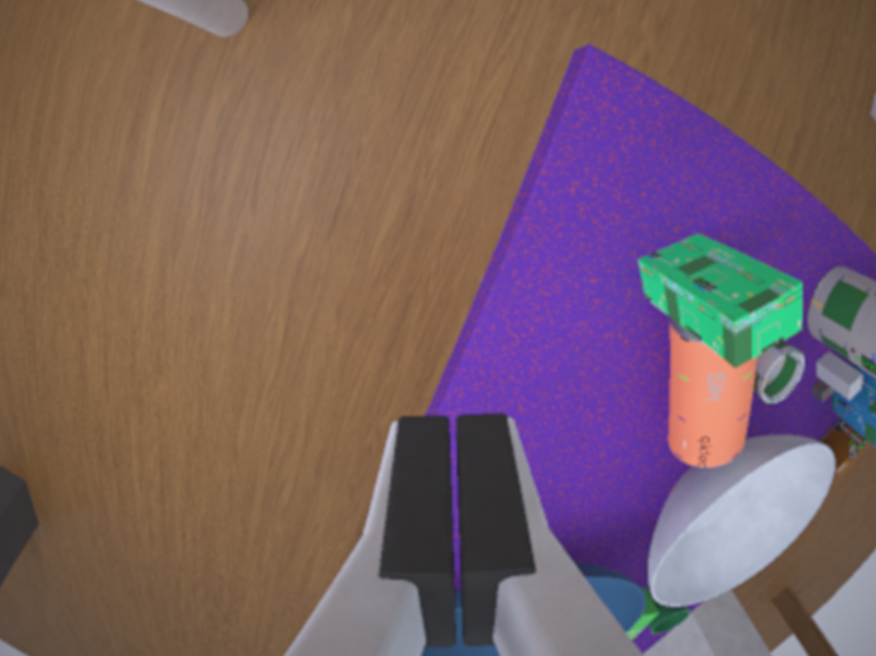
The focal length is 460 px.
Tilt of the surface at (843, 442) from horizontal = 90°
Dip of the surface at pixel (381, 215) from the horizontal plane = 0°
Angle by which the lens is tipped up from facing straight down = 26°
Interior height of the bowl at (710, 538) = 6.9 cm
